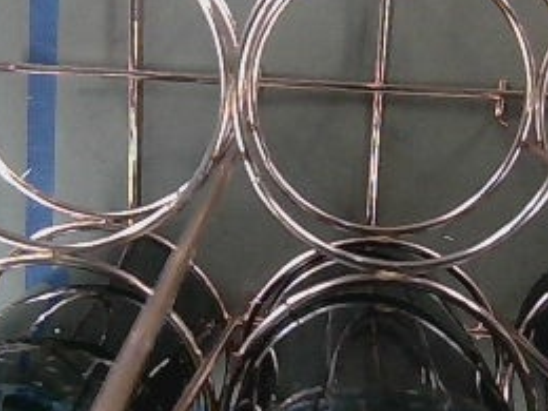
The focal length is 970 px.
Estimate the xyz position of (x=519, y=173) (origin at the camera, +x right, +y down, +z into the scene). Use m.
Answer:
(0.090, -0.012, 0.355)

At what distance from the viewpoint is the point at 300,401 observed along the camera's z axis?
191 mm

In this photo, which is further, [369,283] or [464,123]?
[464,123]

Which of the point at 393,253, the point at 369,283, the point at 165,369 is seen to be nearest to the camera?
the point at 165,369

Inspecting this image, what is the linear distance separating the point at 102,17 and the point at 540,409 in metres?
0.203

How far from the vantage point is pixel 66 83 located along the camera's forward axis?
36.1 cm

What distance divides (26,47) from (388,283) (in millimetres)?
158

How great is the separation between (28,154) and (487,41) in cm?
17.1

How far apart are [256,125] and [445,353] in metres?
0.150

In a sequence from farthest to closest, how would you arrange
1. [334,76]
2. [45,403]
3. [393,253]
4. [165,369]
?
[334,76]
[393,253]
[165,369]
[45,403]

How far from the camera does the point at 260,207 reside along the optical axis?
0.364 m

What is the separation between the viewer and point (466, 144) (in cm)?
35.5

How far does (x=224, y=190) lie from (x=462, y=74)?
0.095 meters

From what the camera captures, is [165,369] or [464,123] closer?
[165,369]

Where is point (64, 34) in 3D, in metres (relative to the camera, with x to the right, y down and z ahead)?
(-0.074, -0.060, 0.358)

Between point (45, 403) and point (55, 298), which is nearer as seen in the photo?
point (45, 403)

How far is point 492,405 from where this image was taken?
0.648ft

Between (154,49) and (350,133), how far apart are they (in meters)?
0.076

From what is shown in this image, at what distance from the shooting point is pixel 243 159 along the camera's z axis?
1.130 feet

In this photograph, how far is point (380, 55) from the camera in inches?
13.80

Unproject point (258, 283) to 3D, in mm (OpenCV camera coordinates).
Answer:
(-6, 29, 367)

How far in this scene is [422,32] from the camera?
1.150 feet

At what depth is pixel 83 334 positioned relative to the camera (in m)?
0.236
